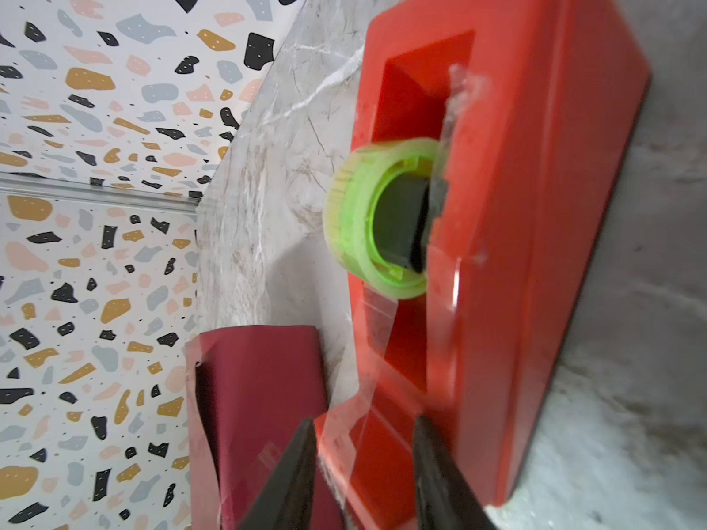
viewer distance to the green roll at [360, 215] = 2.9 in
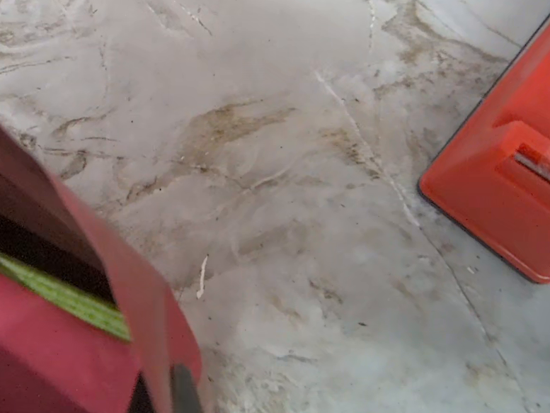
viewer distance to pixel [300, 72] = 10.3 in
